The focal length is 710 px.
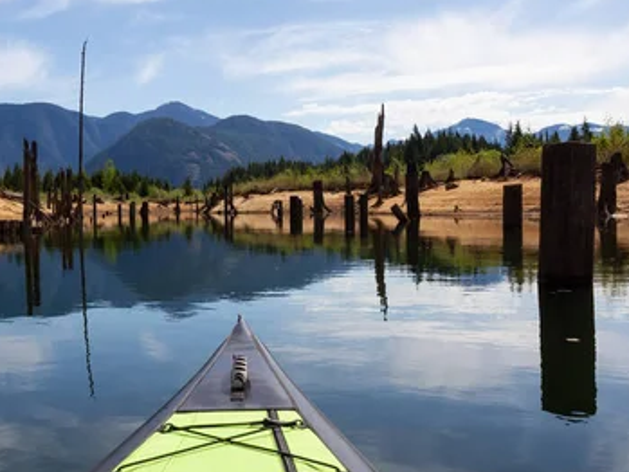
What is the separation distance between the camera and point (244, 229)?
3931cm

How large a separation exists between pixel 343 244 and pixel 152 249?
271 inches

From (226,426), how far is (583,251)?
8038 mm

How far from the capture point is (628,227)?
28.8 meters

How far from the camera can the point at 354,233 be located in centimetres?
3137

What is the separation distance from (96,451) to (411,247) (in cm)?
1787

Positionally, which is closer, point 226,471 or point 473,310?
point 226,471

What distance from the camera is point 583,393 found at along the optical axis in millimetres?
6580

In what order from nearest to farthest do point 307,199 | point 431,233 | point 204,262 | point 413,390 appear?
point 413,390 < point 204,262 < point 431,233 < point 307,199

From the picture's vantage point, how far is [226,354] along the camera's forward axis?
20.0 ft

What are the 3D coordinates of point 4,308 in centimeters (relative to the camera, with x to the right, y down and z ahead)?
(-529, 125, 1175)

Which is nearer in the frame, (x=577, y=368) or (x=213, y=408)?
(x=213, y=408)

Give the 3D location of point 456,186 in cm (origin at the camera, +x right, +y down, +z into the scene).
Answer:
(914, -323, 4705)

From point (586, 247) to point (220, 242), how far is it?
19.5 m

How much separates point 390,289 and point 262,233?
21.7m

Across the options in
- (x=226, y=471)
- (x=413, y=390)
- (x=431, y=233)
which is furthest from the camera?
(x=431, y=233)

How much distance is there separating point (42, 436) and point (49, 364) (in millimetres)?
2593

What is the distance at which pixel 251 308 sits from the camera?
11.7 meters

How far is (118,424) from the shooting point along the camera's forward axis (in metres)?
5.73

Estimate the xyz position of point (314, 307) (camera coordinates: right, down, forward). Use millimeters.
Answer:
(-16, 1161, 11683)

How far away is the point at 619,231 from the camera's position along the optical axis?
27118 mm

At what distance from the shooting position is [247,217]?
6092cm
